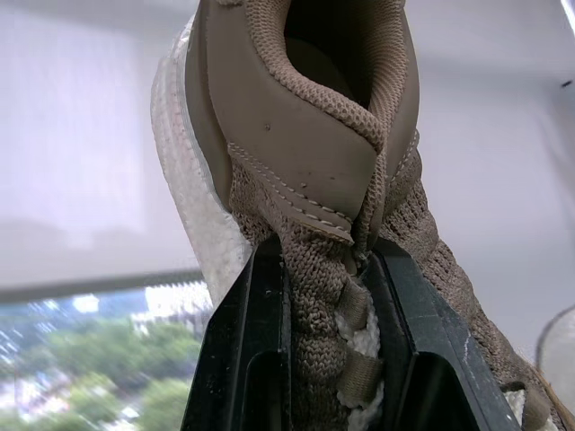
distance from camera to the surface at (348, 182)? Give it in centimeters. 6.7 centimeters
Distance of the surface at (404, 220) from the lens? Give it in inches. 4.2 inches
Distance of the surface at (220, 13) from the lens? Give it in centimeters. 7.8 centimeters
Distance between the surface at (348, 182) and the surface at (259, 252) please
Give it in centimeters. 2.4 centimeters
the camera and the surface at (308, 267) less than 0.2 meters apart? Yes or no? Yes
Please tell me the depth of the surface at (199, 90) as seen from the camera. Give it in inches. 3.8 inches
